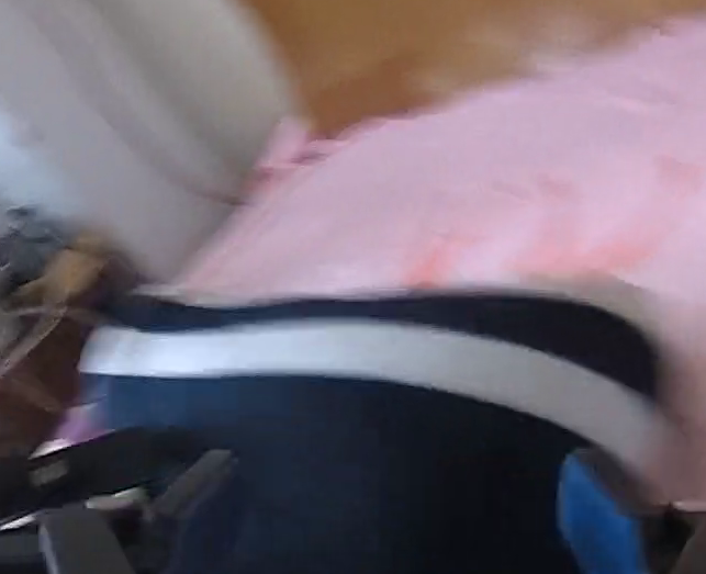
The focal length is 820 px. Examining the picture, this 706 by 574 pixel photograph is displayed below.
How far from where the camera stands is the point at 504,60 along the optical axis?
18.00 inches

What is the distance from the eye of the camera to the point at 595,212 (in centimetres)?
34.2

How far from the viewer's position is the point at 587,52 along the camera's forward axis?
0.44 m

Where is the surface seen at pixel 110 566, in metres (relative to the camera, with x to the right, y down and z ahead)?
(-0.026, 0.029, 0.080)

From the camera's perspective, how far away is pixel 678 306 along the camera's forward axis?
0.26 metres

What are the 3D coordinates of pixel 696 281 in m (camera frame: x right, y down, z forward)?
(0.115, -0.002, 0.256)

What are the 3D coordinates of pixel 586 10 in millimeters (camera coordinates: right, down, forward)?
(126, -153, 417)

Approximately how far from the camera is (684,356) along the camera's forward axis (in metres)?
0.24

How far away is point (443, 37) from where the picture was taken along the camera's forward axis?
458mm

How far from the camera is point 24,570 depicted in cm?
8.1

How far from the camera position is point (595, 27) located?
422mm

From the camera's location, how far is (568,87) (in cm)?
45.7
